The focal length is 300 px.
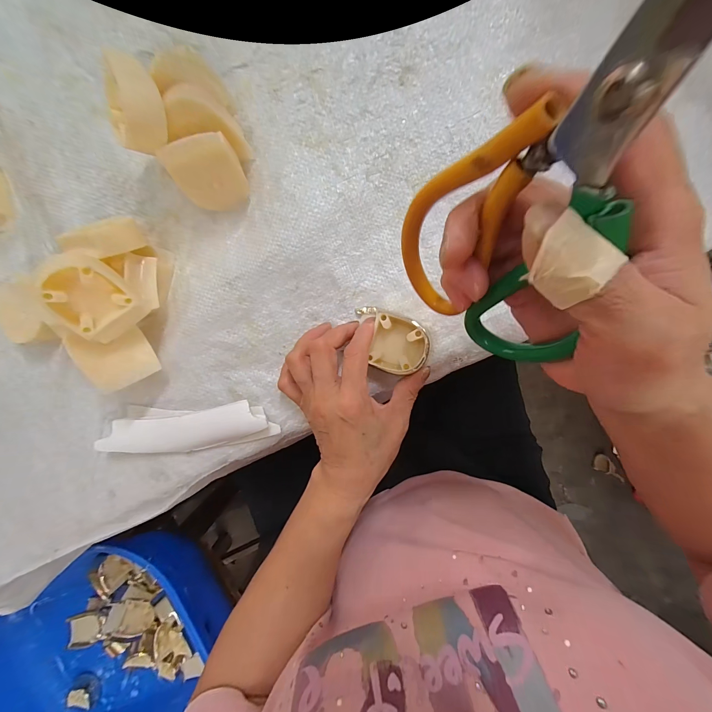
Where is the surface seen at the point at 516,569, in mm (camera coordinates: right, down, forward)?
(102, 135, 193)

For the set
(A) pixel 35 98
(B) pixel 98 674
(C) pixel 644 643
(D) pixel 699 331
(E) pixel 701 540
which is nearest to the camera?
(D) pixel 699 331

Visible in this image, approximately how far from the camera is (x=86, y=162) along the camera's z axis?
273mm

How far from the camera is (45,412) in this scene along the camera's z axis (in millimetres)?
297

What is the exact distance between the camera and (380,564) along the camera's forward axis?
24.6 centimetres

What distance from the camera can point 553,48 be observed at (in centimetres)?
23.5

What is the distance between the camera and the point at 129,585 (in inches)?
20.05

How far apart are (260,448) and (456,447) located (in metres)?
0.216

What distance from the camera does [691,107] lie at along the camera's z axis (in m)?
0.219

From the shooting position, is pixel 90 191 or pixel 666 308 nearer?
pixel 666 308

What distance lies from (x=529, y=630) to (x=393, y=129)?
0.350 metres

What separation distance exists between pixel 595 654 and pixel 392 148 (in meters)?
0.342

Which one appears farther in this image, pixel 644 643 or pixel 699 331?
pixel 644 643

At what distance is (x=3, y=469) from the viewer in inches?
12.21

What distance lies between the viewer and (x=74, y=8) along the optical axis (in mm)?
279

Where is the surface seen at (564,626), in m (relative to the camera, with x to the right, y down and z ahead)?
(0.106, 0.138, 0.156)

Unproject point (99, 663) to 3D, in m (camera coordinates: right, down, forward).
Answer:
(-0.524, 0.628, 0.622)

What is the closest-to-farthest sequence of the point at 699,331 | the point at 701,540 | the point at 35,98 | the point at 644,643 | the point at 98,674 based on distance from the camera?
the point at 699,331, the point at 644,643, the point at 701,540, the point at 35,98, the point at 98,674

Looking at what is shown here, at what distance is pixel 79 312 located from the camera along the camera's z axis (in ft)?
0.713

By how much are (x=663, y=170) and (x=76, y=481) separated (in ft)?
1.490

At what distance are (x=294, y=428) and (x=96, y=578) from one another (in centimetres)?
48.2

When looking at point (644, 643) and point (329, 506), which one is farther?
point (329, 506)

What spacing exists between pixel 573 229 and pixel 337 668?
238 mm
